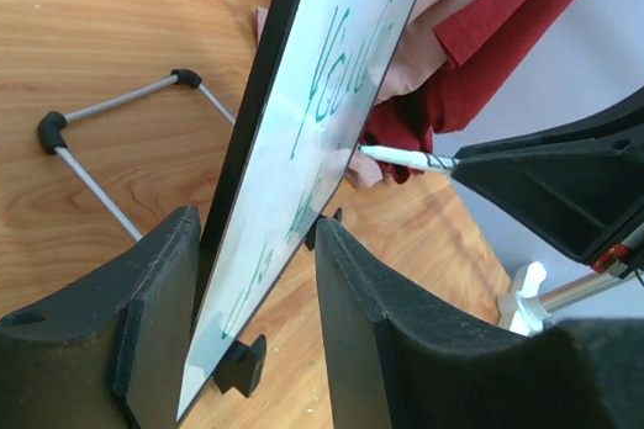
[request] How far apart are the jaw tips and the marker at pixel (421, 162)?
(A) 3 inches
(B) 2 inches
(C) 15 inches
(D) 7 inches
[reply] D
